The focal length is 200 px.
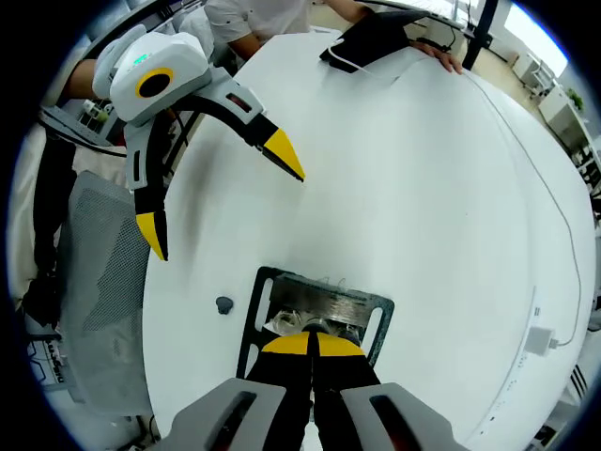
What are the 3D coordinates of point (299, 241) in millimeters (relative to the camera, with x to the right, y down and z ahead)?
(-12, 3, 197)

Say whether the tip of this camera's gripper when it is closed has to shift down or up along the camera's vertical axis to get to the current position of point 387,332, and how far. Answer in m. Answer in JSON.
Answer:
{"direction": "down", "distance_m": 0.031}

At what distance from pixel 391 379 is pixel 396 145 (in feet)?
0.868

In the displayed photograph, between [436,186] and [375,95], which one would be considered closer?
[436,186]

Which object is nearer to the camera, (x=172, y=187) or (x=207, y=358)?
(x=207, y=358)

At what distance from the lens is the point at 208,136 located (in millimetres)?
240

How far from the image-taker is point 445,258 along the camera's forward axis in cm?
17.5

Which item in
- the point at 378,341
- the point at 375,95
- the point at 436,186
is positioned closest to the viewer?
the point at 378,341

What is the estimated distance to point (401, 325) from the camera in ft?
0.559

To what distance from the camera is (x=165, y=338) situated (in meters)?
0.198

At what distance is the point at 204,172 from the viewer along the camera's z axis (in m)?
0.228

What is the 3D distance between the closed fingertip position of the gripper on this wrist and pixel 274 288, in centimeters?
4.6

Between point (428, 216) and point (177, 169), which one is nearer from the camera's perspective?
point (428, 216)

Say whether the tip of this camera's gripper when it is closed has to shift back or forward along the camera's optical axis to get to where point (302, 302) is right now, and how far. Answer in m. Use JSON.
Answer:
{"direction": "forward", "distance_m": 0.020}

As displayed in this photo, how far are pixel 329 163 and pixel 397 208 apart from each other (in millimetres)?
88

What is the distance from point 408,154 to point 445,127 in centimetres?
9.5

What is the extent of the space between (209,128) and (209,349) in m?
0.309

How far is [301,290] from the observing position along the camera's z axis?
0.485ft

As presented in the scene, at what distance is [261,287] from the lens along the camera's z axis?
190mm

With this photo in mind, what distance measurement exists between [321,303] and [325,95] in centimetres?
26.4

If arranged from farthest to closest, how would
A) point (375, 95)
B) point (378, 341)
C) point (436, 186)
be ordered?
1. point (375, 95)
2. point (436, 186)
3. point (378, 341)

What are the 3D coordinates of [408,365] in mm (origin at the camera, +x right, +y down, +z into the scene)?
(103, 136, 161)

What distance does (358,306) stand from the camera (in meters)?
0.141

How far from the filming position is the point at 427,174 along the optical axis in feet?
0.631

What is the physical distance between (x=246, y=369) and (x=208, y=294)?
0.096 metres

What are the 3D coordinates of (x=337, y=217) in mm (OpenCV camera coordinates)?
(27, -21, 196)

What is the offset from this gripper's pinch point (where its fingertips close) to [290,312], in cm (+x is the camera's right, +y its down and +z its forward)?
(-1.9, -0.5, 1.8)
